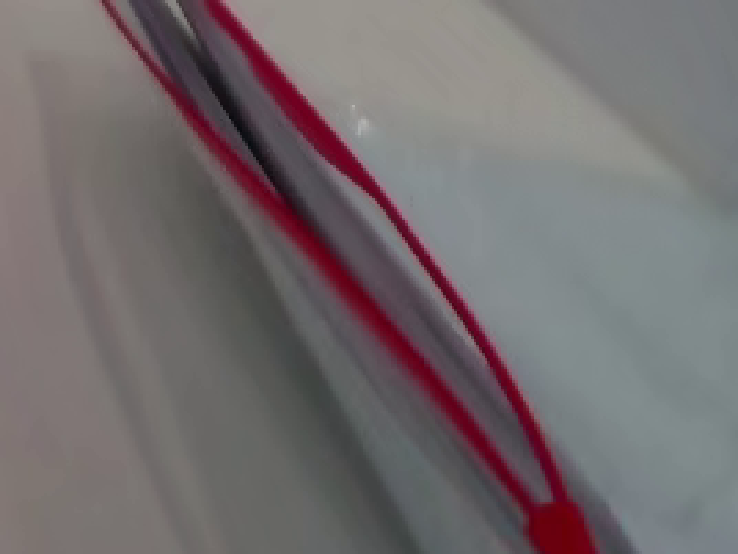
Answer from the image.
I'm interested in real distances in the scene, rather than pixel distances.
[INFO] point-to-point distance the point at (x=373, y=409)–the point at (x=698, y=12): 6.4 inches.
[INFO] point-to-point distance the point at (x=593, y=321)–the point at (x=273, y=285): 3.3 inches.
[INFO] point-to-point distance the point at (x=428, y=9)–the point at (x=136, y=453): 7.9 inches.
